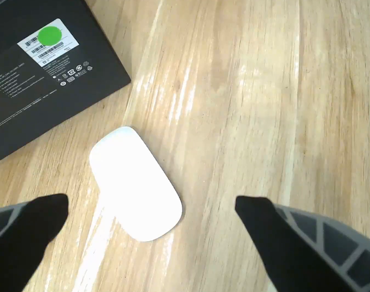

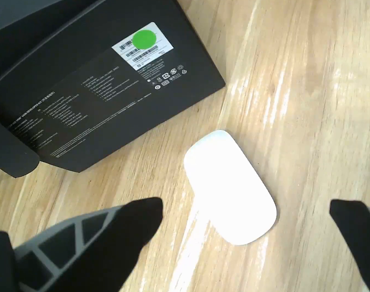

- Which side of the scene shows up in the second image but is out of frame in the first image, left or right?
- left
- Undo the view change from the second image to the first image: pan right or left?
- left
